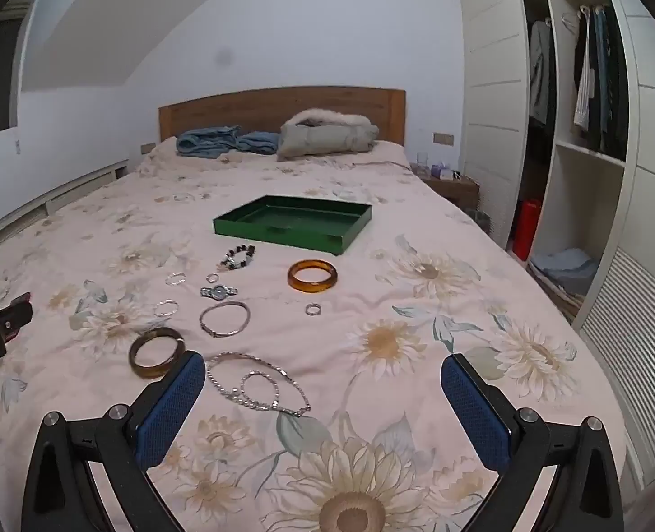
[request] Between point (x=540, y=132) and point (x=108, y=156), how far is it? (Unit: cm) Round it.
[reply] 302
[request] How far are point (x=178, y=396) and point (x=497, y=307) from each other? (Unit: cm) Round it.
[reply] 40
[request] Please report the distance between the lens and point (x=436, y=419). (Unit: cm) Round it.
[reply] 21
